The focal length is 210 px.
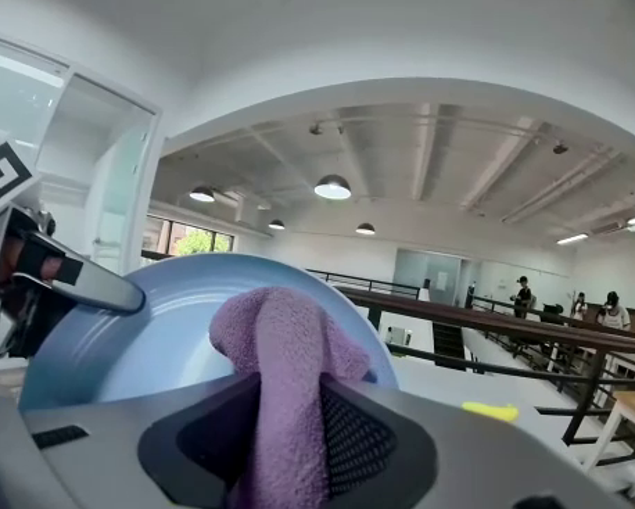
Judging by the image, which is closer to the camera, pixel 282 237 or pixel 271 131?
pixel 271 131

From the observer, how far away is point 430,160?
451.9cm

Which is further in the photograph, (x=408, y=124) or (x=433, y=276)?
(x=433, y=276)

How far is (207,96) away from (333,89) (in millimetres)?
1435

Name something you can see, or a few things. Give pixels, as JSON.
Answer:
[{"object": "purple cloth", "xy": [280, 377]}]

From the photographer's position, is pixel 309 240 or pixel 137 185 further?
pixel 309 240

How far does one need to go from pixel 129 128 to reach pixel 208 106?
894 mm

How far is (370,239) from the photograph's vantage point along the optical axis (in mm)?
6803

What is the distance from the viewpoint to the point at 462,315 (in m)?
0.840

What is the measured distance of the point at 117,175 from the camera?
157.6 centimetres

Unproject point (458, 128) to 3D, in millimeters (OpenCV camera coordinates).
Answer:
(2638, -2351, 3279)

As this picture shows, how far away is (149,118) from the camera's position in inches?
64.19

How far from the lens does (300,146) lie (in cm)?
443.4

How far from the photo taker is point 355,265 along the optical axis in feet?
22.462

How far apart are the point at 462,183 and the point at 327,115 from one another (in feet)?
13.361

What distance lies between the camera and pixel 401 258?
6.765m

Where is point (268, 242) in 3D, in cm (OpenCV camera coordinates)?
(-177.5, -46.8, 744.1)

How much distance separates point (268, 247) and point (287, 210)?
1.523m
